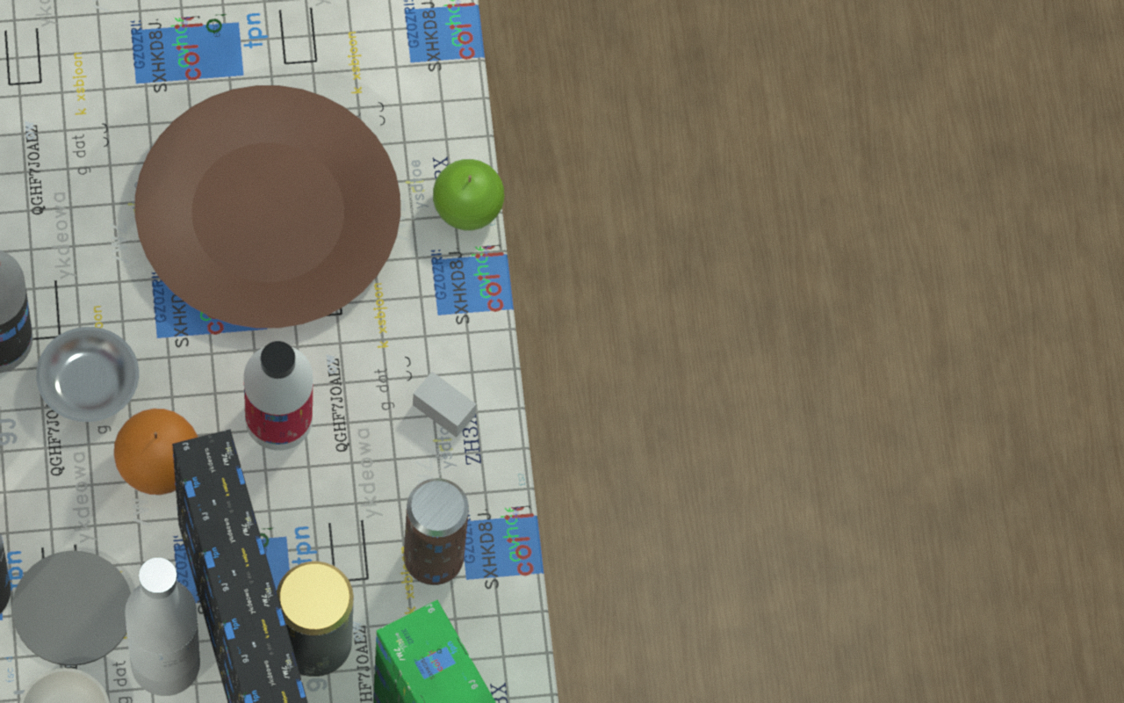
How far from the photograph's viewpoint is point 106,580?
3.933m

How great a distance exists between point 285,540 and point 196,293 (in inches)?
9.53

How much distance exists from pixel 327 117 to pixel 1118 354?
1.304 meters

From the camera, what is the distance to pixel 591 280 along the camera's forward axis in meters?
5.074

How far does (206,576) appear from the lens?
376.4 cm

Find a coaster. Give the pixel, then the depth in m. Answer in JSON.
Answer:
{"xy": [71, 608], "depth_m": 3.922}

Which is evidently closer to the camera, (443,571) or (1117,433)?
(443,571)

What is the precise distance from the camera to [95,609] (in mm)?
3922

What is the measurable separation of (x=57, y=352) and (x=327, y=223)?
0.891 ft

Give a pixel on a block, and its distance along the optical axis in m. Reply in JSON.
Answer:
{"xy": [443, 404], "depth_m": 3.985}

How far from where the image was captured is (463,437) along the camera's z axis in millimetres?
4005

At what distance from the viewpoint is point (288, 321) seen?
4018mm

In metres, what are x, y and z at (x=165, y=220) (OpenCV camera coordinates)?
(-0.356, -0.118, 4.056)

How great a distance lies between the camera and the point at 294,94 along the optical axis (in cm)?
410.3

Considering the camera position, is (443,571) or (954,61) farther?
(954,61)

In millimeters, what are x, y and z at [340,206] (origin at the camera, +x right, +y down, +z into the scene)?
(-200, -130, 4078)

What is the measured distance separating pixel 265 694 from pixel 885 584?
1.393 metres

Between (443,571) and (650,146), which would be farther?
(650,146)

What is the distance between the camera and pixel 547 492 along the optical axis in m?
4.976
